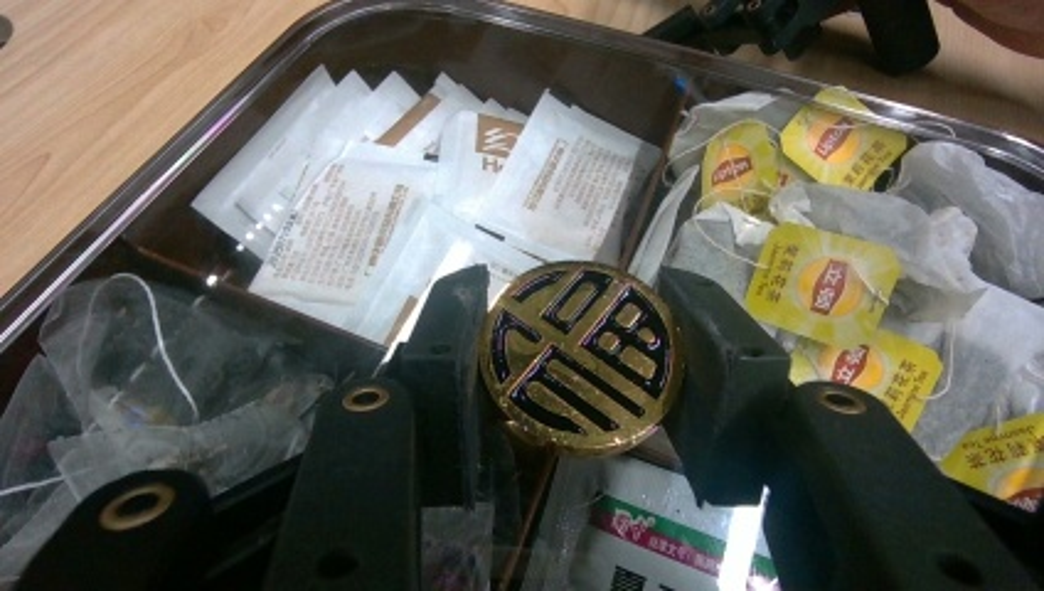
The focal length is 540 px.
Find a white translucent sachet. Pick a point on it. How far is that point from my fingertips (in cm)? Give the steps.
Where the fingertips would meet: at (567, 331), depth ≈ 11.4 cm
White translucent sachet: at (577, 166), depth ≈ 18.9 cm
Forward = object depth - fingertip depth = 18.9 - 11.4 = 7.5 cm
Right of the fingertips ≈ 1.0 cm
Down from the fingertips ≈ -5.3 cm
Straight-line distance = √(forward² + right² + down²) = √(7.5² + 1.0² + (-5.3)²) = 9.2 cm
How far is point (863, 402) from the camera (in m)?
0.07
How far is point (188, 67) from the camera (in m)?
0.26
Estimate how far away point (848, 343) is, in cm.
14.3
